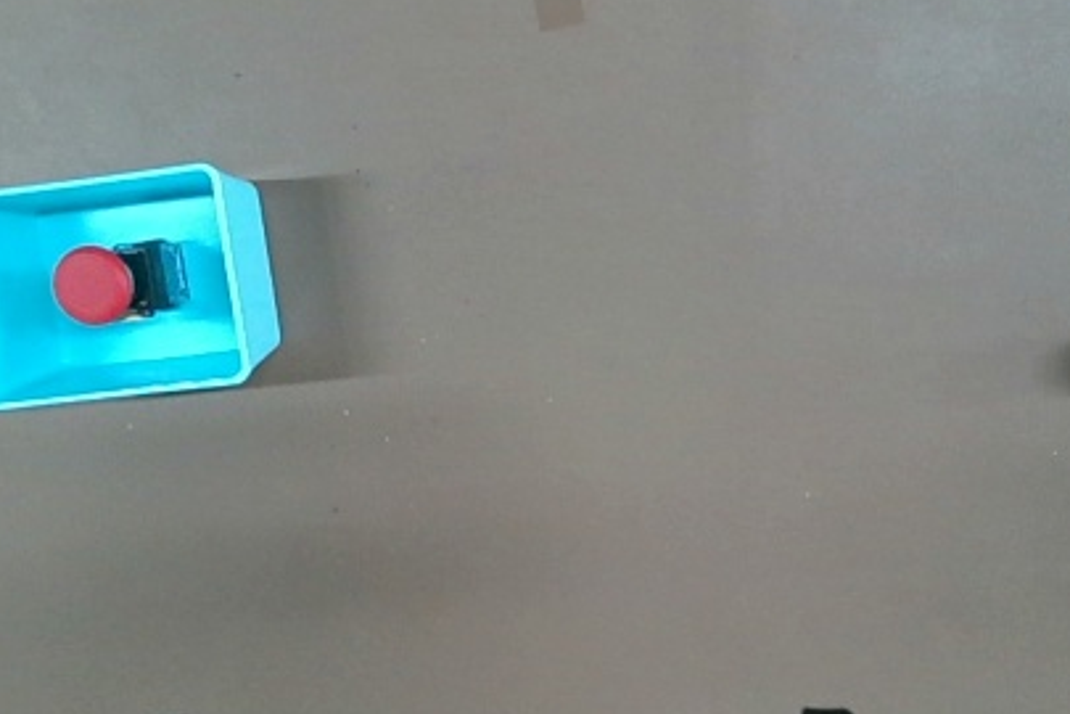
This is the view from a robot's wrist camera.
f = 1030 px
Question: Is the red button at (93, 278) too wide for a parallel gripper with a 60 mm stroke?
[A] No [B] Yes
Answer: A

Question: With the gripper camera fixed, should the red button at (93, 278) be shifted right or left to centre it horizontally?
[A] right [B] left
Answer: A

